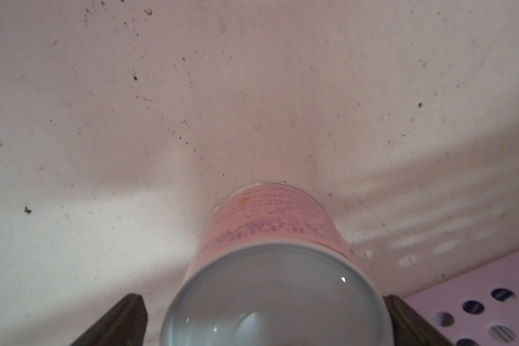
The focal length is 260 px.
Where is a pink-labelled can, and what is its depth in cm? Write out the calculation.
Position in the image: (277, 326)
Edge pixels: (178, 291), (376, 291)
Size in the image = 376 - 178 = 198 px
True size: about 6.1 cm
Distance from the camera = focal length * true size / size in the image = 260 * 6.1 / 198 = 8.0 cm
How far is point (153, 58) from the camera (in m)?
0.125
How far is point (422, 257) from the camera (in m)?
0.144
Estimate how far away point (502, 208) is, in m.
0.138
